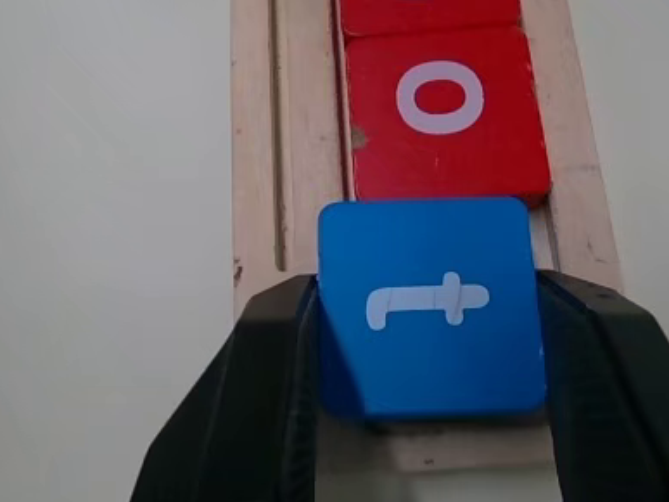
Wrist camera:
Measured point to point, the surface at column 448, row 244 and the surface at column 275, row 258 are 26 mm apart.
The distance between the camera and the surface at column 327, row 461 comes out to 98 mm.
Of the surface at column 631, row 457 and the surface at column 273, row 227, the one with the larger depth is the surface at column 273, row 227.
